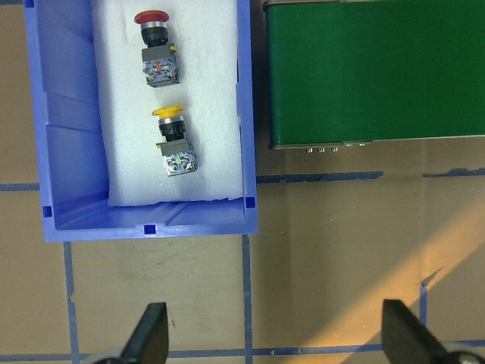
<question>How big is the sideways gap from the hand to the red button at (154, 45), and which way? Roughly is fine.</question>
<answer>left: 117 mm</answer>
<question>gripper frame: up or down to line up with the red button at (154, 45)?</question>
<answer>up</answer>
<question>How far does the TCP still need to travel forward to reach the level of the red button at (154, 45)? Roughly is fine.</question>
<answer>262 mm</answer>
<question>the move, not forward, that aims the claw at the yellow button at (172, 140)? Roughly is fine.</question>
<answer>left: 99 mm, up: 78 mm</answer>
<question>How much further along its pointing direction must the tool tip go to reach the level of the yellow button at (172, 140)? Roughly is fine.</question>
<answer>260 mm</answer>
